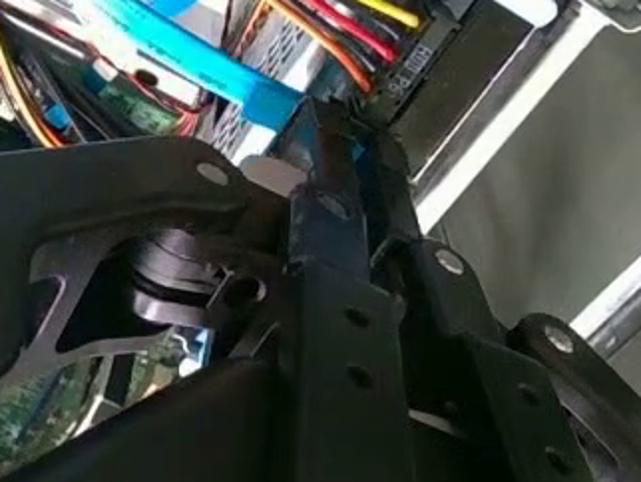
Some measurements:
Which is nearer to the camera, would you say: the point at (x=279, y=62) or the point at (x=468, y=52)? The point at (x=468, y=52).
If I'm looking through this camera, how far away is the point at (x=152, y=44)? About 150 millimetres.
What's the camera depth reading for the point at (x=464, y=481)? About 88 millimetres.
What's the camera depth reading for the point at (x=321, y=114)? About 145 millimetres.
